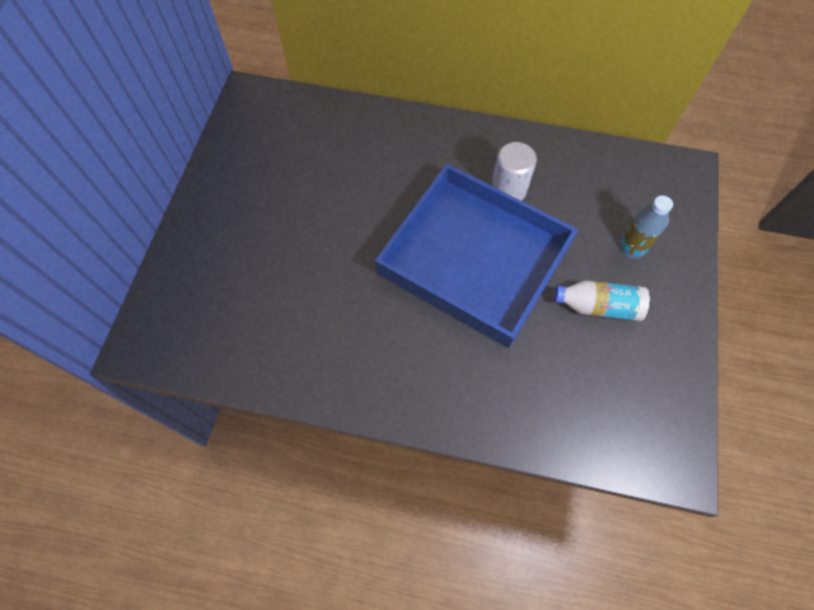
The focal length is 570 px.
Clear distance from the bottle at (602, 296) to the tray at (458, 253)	1.9 centimeters
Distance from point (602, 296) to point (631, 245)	14.3 centimeters
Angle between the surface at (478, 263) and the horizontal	0°
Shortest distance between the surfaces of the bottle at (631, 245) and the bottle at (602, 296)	8.1 centimeters
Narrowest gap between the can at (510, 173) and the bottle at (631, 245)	20.7 centimeters
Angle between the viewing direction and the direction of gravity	24°
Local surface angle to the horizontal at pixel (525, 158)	1°
